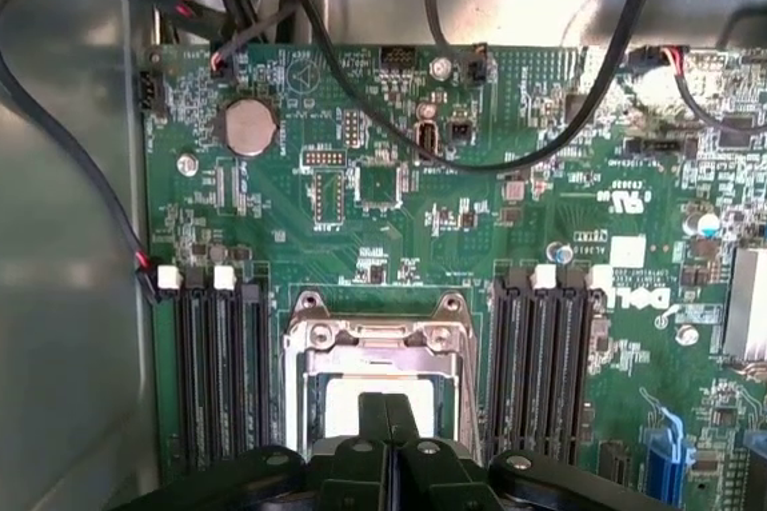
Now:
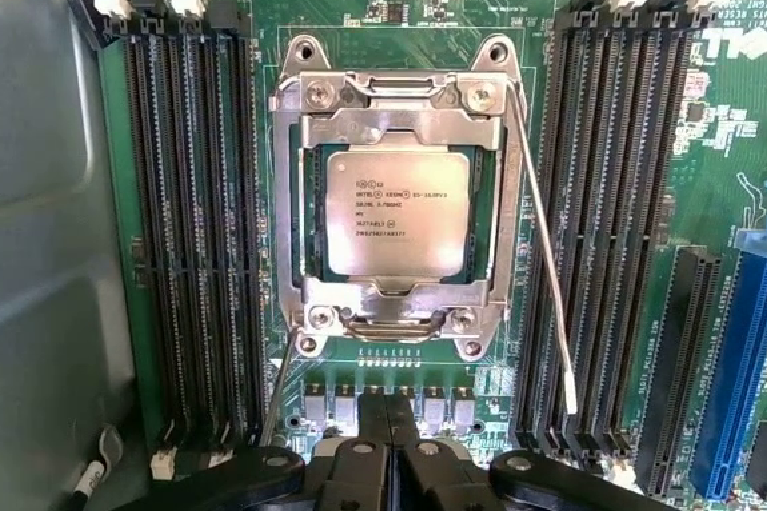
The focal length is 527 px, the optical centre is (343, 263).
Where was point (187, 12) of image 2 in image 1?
[224, 289]
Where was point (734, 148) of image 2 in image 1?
[634, 370]
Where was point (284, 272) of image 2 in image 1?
hidden
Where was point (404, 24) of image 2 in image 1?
[383, 284]
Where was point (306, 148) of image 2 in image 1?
[309, 375]
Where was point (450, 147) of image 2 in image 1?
[419, 375]
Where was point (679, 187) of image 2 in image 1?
[596, 398]
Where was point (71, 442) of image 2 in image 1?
out of view
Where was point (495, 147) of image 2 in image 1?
[453, 373]
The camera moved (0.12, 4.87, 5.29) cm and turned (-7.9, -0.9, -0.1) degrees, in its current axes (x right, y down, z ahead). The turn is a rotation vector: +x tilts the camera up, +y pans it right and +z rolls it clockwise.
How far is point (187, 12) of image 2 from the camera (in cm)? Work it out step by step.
Same point in image 1: (224, 289)
Lens distortion: small
With the camera's turn undone = (224, 289) rotated by (7.9, 0.9, 0.1) degrees = (232, 216)
Parallax in y = 216 - 12 = 204 px
Pixels from centre = 216 - 263 = -47 px
Depth = (focal length · move down - pixels from centre · move ahead) / parallax = (527 · 4.87 - (-47) · 5.29) / 204 = (2566.49 - (-248.63)) / 204 = 2815.12 / 204 = 13.8 cm
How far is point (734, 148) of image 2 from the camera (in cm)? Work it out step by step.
Same point in image 1: (634, 370)
Lens distortion: small
With the camera's turn undone = (634, 370) rotated by (7.9, 0.9, 0.1) degrees = (639, 297)
Parallax in y = 297 - 148 = 149 px
Pixels from centre = 297 - 263 = 34 px
Depth = (focal length · move down - pixels from centre · move ahead) / parallax = (527 · 4.87 - 34 · 5.29) / 149 = (2566.49 - 179.86) / 149 = 2386.63 / 149 = 16.0 cm
